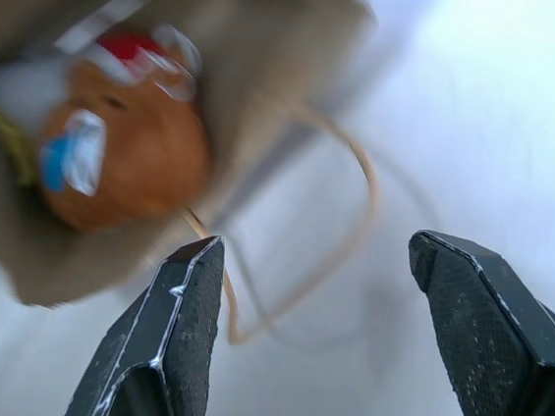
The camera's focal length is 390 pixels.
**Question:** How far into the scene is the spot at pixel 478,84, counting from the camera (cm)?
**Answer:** Around 16.6 cm.

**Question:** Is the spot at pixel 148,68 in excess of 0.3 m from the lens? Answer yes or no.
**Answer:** no

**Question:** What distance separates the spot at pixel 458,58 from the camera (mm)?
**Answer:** About 176 mm.

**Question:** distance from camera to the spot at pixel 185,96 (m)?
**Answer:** Somewhere near 0.174 m.

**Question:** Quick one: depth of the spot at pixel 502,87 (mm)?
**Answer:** Roughly 161 mm.

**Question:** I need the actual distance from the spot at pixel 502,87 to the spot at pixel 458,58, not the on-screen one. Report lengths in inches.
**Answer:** approx 1.0 in

